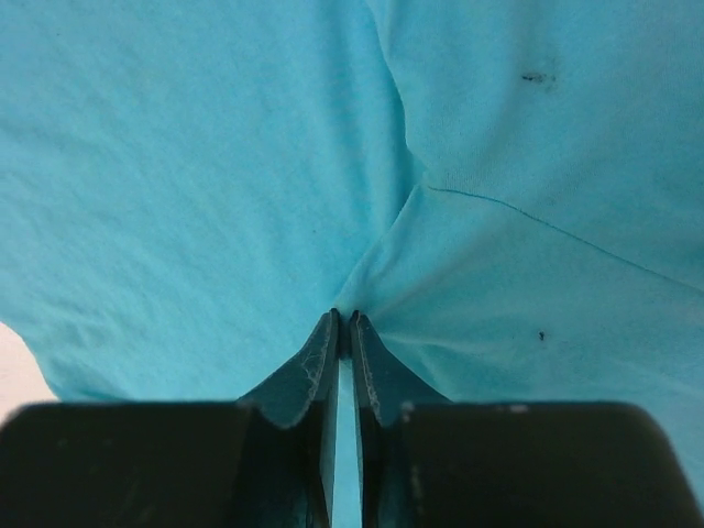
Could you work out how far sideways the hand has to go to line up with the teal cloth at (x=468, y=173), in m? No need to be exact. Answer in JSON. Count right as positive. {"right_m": 0.04}
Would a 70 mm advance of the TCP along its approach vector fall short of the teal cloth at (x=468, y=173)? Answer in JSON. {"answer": false}
